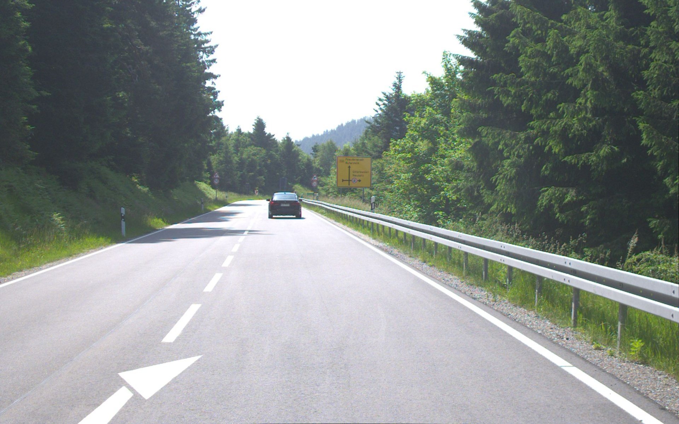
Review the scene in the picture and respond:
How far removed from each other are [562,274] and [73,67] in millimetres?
42300

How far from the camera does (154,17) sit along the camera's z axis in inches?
3004

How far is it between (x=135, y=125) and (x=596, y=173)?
1694 inches

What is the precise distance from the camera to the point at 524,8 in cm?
4398

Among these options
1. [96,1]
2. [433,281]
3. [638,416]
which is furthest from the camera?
[96,1]

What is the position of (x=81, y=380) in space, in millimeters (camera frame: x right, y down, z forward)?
(-2057, 1384, 9769)

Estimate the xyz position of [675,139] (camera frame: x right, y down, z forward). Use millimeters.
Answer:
(8590, -1737, 30780)

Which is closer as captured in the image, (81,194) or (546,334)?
(546,334)

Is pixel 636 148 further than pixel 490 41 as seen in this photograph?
No

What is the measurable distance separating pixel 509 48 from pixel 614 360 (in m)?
33.4

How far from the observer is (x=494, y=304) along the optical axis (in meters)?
16.7

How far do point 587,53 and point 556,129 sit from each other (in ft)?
11.6

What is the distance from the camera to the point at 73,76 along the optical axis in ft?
183

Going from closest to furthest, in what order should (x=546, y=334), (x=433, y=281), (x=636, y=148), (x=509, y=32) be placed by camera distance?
(x=546, y=334) < (x=433, y=281) < (x=636, y=148) < (x=509, y=32)

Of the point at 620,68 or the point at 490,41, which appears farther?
the point at 490,41

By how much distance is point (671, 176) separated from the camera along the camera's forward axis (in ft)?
109

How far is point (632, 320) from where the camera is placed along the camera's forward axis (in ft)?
38.0

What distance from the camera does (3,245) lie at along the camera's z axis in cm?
2940

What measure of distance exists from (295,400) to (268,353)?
101 inches

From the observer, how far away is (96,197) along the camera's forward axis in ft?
172

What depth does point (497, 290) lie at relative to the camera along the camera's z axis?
61.6 feet

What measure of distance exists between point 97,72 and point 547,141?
2514cm

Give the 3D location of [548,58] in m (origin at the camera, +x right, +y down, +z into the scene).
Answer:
(6.93, -4.88, 39.80)
